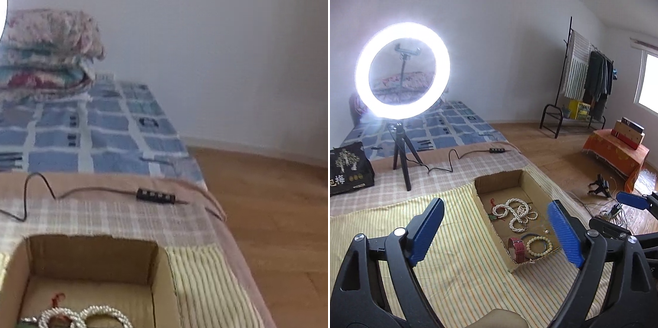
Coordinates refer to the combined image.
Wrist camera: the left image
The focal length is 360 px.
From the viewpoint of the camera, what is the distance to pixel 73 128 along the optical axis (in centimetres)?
99.3

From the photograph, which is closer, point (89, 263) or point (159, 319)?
point (159, 319)

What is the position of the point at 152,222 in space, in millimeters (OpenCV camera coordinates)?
(-19, 93, 580)

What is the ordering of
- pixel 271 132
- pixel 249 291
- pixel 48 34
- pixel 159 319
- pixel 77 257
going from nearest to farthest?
pixel 159 319
pixel 77 257
pixel 249 291
pixel 48 34
pixel 271 132

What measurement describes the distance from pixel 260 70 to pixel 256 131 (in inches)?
13.18

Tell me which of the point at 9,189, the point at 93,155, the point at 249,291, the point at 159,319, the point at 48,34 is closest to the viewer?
the point at 159,319

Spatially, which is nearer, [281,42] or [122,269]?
[122,269]

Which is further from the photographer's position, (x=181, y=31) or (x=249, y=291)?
(x=181, y=31)

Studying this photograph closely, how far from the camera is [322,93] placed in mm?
1889

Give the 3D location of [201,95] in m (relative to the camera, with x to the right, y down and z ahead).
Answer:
(0.196, -0.350, 1.820)

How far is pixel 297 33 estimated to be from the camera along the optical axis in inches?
68.17

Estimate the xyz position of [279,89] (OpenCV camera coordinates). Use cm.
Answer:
(61.8, -41.7, 185.6)

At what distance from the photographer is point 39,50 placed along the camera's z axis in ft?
3.71

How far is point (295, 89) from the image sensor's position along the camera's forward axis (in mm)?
1865

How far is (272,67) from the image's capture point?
1.80 meters

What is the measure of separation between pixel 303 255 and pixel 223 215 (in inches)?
25.28

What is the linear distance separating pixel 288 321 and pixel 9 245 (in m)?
0.75

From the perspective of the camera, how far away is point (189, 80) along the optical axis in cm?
177.7

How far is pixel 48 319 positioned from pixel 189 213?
324 mm

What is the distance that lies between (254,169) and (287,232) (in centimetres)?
53.6

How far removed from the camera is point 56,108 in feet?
3.79

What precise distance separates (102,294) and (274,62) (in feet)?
5.52

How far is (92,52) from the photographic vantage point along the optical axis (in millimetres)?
1174
